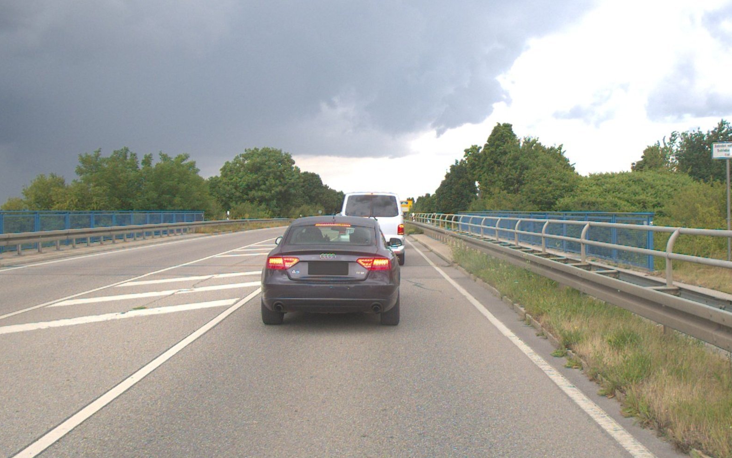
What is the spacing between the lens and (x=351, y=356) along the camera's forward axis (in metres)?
7.85

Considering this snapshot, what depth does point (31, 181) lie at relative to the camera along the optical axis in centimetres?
4500

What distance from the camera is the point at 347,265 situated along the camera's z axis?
923 centimetres

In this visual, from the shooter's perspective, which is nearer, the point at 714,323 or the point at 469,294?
the point at 714,323

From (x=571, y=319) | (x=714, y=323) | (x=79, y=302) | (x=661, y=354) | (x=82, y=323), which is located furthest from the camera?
(x=79, y=302)

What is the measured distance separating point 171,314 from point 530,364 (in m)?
5.68

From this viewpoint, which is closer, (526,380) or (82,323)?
(526,380)

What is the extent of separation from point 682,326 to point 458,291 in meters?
7.67

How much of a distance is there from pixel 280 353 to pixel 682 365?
3.99 meters

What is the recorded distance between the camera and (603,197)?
47.8m

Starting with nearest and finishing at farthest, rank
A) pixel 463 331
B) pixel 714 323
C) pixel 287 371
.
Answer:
pixel 714 323 < pixel 287 371 < pixel 463 331

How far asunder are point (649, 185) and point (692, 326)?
45.3 m

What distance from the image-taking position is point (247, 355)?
26.3ft

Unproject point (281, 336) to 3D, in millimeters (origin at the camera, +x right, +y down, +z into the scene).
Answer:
(-995, 1219, 8995)

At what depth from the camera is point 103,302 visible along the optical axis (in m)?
12.4

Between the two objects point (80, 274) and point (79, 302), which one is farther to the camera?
point (80, 274)

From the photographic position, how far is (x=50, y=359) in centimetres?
774

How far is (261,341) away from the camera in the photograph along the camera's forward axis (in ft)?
29.1

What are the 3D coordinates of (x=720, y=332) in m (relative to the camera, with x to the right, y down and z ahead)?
(2.78, 0.77, 5.79)

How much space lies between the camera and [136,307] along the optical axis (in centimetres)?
1164

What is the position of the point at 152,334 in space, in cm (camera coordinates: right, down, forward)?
(-256, 120, 919)

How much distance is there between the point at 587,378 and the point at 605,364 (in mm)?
720

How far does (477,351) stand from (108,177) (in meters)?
41.0
